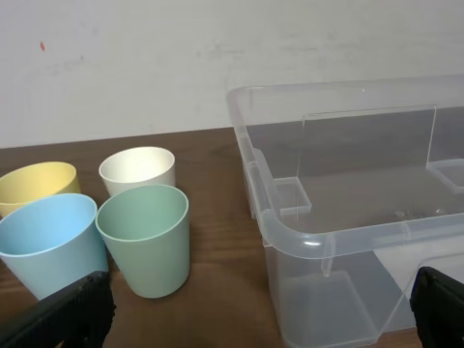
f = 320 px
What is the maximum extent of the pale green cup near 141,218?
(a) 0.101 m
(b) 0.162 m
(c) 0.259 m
a
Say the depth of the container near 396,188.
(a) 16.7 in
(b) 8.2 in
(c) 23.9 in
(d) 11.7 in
a
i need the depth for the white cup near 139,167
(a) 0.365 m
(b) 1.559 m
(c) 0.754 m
a
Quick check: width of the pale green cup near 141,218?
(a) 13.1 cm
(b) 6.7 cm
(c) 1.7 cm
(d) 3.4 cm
b
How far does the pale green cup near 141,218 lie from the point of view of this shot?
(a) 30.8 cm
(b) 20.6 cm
a
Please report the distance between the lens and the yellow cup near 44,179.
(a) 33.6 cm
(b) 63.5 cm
a
